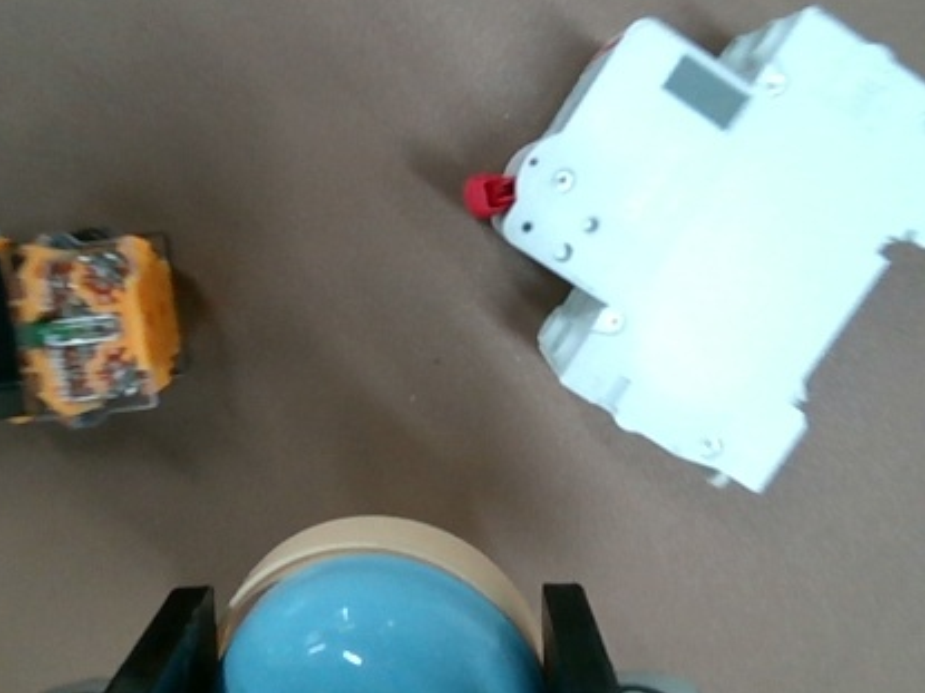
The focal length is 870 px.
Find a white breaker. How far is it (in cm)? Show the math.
Location: (718, 203)
Edge pixels: (585, 398), (847, 32)
Size in pixels = √((847 − 585)² + (398 − 32)²) = 450 px
True size ≈ 7.6 cm
Distance = focal length × true size / size in pixels = 870 × 7.6 / 450 = 14.7 cm
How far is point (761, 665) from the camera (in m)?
0.198
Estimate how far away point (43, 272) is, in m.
0.158
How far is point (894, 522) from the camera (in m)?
0.193
